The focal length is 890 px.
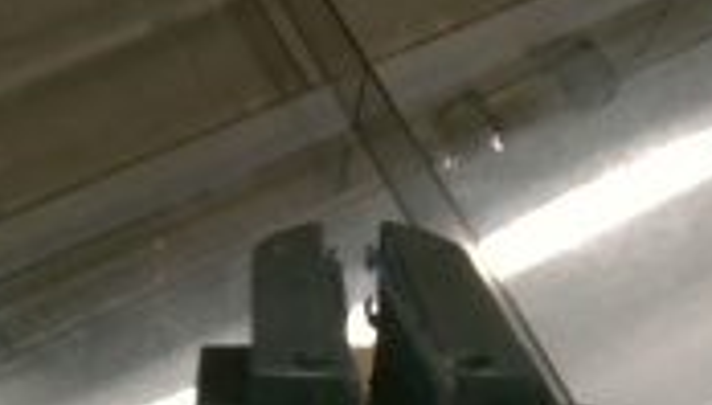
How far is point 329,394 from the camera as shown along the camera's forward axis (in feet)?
0.256

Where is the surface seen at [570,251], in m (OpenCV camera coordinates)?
(0.042, 0.010, 0.182)

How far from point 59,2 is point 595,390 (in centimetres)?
11.9

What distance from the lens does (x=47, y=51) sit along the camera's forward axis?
0.107m

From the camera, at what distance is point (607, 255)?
0.183 meters

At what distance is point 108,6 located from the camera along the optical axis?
0.107 meters

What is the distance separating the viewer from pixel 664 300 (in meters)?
0.179

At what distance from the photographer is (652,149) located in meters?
0.194

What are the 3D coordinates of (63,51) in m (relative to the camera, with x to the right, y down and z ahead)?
(-0.037, -0.019, 0.109)

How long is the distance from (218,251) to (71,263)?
0.028 m

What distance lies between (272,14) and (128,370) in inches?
3.33

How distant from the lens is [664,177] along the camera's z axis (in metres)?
0.191

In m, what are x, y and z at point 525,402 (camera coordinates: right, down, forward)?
(0.014, 0.017, 0.075)

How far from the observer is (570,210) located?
0.186m

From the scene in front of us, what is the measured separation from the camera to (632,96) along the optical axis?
0.199m

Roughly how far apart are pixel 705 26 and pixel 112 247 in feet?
0.450

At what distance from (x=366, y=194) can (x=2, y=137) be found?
0.077m
